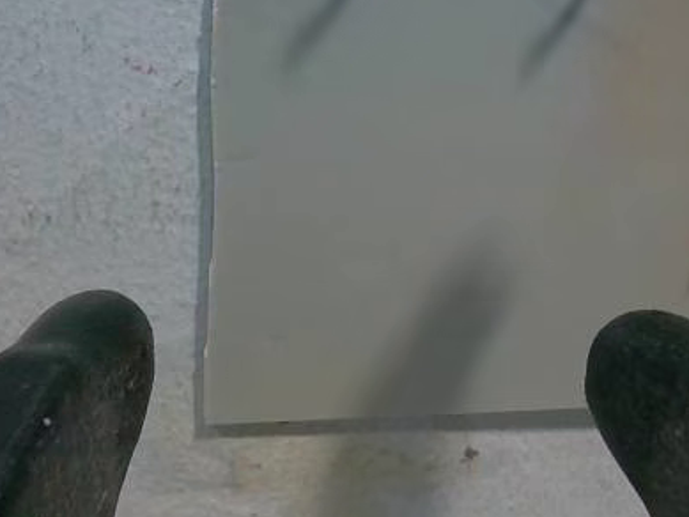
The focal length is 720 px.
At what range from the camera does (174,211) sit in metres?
0.195

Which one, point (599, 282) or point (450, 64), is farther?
point (599, 282)

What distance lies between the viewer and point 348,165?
0.649 feet

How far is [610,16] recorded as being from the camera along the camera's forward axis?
0.643 feet

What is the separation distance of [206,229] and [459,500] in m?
0.131

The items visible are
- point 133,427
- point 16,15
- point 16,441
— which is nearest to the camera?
point 16,441

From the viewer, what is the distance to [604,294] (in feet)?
0.743

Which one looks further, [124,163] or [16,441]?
[124,163]

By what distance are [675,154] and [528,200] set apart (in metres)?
0.046

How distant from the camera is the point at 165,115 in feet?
0.611

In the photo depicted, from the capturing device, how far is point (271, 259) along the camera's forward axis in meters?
0.203

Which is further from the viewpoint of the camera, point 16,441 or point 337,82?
point 337,82

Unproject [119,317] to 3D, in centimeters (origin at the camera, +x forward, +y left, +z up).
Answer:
(9.2, 2.9, -0.8)

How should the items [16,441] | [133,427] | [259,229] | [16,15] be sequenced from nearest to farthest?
1. [16,441]
2. [133,427]
3. [16,15]
4. [259,229]

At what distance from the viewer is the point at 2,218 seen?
7.37 inches

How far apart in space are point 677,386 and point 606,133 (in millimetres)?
138

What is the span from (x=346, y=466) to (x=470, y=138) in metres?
0.112

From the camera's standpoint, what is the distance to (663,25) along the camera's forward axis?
0.200 metres

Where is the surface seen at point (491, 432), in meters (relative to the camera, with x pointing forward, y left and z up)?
(0.240, -0.049, -0.058)

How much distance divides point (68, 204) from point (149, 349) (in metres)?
0.105

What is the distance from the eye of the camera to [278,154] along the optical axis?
0.635 feet

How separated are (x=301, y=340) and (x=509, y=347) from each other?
0.066 meters

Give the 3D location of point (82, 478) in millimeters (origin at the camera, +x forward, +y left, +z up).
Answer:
(74, 28, -23)
